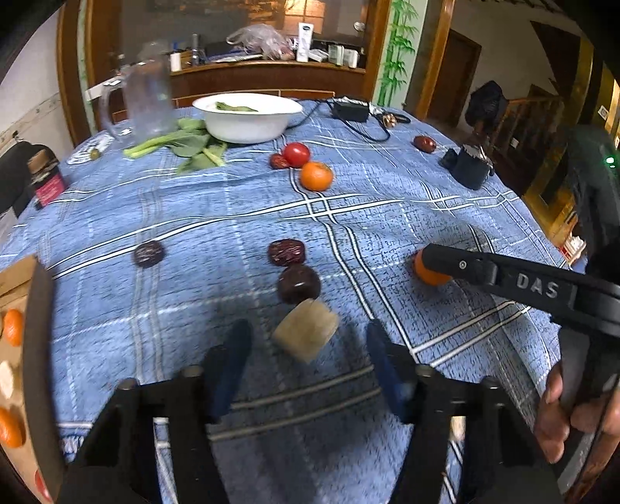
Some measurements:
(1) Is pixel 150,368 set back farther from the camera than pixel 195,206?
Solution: no
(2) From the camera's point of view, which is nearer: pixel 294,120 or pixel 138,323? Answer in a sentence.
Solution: Of pixel 294,120 and pixel 138,323, the shallower in depth is pixel 138,323.
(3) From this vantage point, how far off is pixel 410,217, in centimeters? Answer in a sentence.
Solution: Seen from the camera, pixel 410,217 lies at a depth of 21.5 cm.
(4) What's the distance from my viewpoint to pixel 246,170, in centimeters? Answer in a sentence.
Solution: The camera sees pixel 246,170 at a depth of 23.5 cm.
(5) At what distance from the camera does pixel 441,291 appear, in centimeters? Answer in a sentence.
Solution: From where the picture was taken, pixel 441,291 is about 16.8 cm away.
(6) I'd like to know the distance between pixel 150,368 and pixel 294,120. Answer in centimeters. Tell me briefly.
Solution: Straight-line distance, pixel 150,368 to pixel 294,120: 39.8 cm.
